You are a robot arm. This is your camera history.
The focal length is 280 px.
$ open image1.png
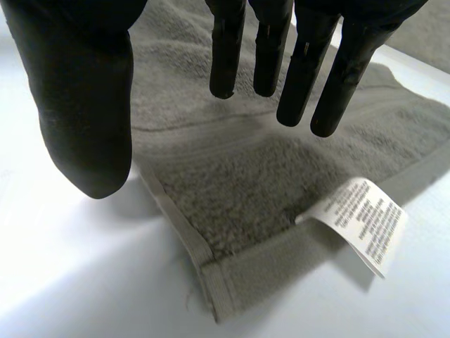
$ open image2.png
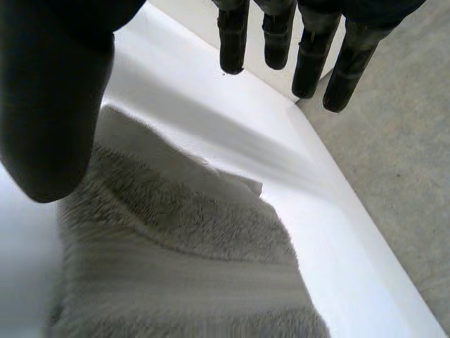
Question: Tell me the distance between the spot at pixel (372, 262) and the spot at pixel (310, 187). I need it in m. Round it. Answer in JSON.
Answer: {"answer_m": 0.16}

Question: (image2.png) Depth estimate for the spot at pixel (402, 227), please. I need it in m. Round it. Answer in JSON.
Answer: {"answer_m": 0.58}

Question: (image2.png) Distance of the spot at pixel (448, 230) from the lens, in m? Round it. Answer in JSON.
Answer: {"answer_m": 0.53}

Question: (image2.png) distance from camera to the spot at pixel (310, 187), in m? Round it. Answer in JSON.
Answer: {"answer_m": 0.49}

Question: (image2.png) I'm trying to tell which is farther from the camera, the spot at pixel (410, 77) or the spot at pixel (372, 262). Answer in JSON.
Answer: {"answer": "spot at pixel (410, 77)"}

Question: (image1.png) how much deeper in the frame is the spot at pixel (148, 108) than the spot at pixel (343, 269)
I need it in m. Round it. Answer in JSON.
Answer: {"answer_m": 0.05}

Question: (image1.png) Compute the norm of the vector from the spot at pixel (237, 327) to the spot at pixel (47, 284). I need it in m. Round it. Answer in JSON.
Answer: {"answer_m": 0.08}

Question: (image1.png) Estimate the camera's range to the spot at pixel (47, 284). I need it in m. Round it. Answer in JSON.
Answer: {"answer_m": 0.11}

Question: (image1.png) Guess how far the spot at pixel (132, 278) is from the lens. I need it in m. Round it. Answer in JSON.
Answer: {"answer_m": 0.11}

